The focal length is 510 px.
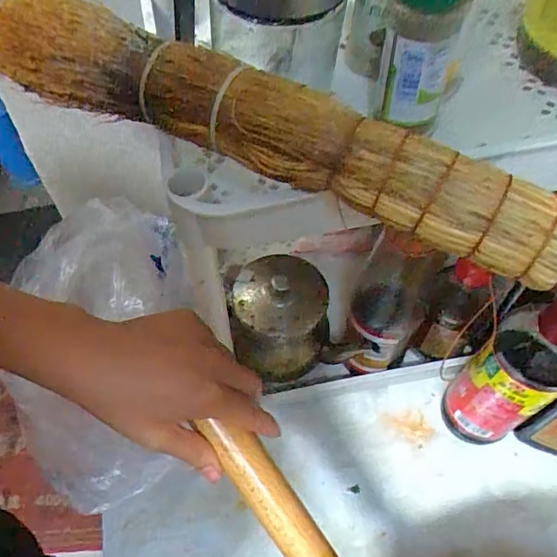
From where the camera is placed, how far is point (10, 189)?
0.481m

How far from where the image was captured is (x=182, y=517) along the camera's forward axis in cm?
43.9

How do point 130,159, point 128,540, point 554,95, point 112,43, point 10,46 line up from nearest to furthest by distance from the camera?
point 112,43, point 10,46, point 554,95, point 128,540, point 130,159

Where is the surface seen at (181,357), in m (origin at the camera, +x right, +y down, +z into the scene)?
(-0.057, 0.046, 0.292)

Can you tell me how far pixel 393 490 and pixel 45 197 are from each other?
1.414ft

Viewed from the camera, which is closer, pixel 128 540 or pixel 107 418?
pixel 107 418

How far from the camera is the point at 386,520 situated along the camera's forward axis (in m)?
0.451

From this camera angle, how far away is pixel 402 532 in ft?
1.465

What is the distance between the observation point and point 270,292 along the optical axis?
43.3 centimetres

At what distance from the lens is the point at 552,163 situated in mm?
274

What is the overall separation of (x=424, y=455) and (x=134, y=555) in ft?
0.905

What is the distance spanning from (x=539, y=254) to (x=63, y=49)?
0.236m

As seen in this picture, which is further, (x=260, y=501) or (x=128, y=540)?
(x=128, y=540)

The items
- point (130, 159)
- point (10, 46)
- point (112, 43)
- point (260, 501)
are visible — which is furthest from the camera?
point (130, 159)

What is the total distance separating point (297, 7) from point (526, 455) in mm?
430

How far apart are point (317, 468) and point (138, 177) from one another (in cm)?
32.7

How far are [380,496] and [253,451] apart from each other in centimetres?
20.6

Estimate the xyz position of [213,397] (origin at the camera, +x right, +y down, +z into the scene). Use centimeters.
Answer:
(-3.7, 6.8, 28.5)

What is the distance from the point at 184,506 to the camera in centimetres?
44.2

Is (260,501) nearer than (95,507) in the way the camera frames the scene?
Yes

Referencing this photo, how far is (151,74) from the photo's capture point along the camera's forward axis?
0.237m

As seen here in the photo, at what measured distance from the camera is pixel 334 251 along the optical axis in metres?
0.587

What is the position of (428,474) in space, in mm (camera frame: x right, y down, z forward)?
(138, 181, 473)
